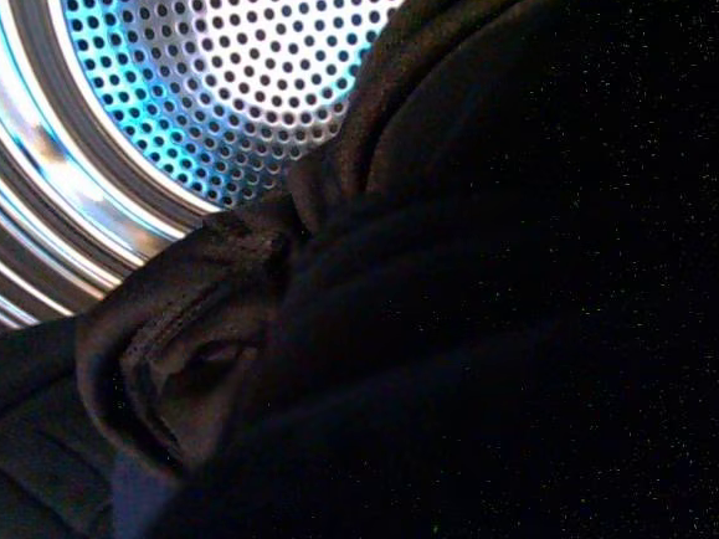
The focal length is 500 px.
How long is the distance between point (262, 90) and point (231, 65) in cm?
2.9

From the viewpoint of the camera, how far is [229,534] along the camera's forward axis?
71 millimetres

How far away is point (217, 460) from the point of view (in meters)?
0.083

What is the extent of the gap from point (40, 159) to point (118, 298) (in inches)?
14.63

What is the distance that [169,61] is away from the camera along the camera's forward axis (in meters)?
0.375

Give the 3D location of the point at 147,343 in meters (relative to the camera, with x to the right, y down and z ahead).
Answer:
(-0.041, 0.014, 0.098)

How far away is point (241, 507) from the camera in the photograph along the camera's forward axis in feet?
0.243

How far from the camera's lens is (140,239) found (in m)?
0.415

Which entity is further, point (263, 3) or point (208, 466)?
point (263, 3)

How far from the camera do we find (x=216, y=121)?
0.396 m

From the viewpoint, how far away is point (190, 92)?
0.386 m

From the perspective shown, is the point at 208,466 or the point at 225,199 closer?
the point at 208,466

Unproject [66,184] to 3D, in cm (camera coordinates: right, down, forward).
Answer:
(-23.3, -6.8, 39.7)

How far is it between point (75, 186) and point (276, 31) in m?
0.201

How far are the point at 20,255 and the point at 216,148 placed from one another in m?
0.175

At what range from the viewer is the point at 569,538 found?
62 mm

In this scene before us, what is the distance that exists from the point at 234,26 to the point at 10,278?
0.263m

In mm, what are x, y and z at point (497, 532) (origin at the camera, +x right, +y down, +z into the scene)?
(17, 33, 64)

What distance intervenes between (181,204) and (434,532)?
391 millimetres

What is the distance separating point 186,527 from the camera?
0.075 meters
